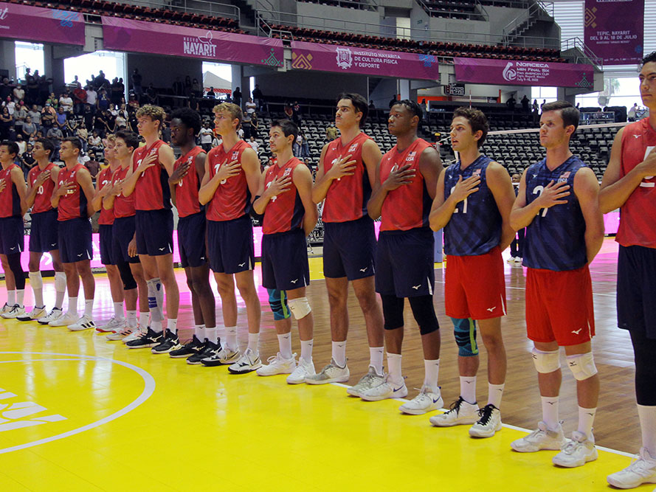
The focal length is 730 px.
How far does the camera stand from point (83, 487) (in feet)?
11.4

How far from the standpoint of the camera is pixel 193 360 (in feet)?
20.4

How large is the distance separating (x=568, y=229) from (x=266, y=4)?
85.4ft

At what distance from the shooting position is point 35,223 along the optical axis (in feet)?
28.8

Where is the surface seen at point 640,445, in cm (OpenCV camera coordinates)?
(168, 107, 386)

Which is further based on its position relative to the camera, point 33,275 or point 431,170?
point 33,275

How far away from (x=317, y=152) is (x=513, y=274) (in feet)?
39.9

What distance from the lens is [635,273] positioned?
3.29 meters

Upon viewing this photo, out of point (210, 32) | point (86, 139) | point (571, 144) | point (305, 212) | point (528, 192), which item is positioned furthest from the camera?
point (571, 144)

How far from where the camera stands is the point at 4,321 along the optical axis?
8.80 m

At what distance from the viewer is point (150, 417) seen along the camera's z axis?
468cm

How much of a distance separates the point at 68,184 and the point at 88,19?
14522 millimetres

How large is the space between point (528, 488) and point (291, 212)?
9.53ft

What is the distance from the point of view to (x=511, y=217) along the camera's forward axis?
381 centimetres

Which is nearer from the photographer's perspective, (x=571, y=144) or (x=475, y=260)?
(x=475, y=260)

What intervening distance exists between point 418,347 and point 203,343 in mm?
1930

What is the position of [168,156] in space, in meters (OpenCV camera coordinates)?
(-1.48, -0.84, 6.82)

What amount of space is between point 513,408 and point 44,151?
21.0ft

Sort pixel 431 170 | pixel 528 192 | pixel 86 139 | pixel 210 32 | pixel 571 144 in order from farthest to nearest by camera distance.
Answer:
pixel 571 144 → pixel 210 32 → pixel 86 139 → pixel 431 170 → pixel 528 192

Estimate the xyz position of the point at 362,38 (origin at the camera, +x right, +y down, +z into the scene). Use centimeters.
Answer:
(135, -803, 2816)

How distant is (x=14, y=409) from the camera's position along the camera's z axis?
4946mm

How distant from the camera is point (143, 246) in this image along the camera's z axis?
272 inches
